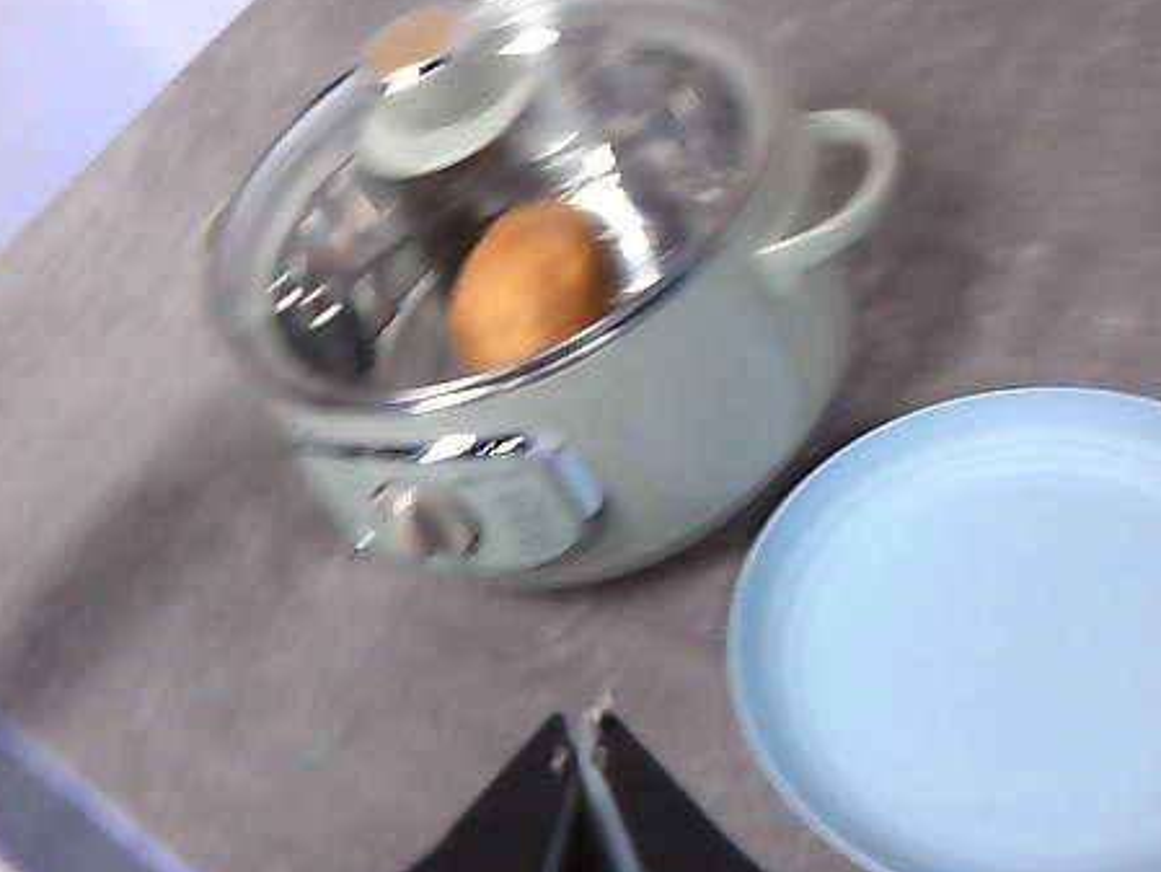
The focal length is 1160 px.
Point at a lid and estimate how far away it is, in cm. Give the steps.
Position in the image: (621, 97)
Endpoints: (268, 379), (711, 1)
Span in the image = √((711 - 268)² + (379 - 1)²) = 582 px
True span ≈ 22.9 cm
Distance = focal length × true span / span in the image = 1160 × 22.9 / 582 = 45.6 cm
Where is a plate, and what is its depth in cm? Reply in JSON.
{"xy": [1058, 637], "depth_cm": 40.3}
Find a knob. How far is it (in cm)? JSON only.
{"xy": [420, 521], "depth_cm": 42.1}
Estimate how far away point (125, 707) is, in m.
0.544
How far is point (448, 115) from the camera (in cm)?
41.8
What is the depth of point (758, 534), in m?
0.478
